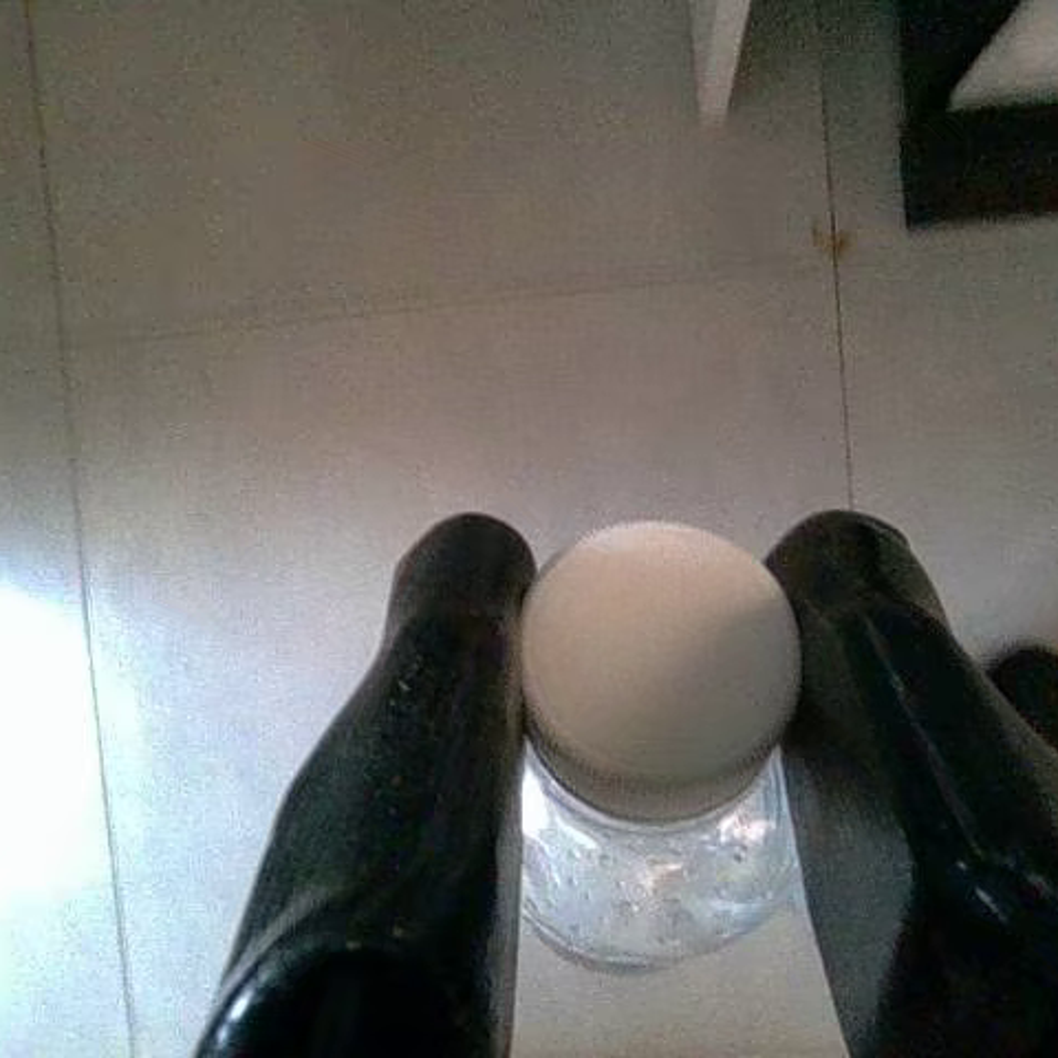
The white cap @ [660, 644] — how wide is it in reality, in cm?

2.5cm

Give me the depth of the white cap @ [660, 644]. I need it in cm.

8.3cm

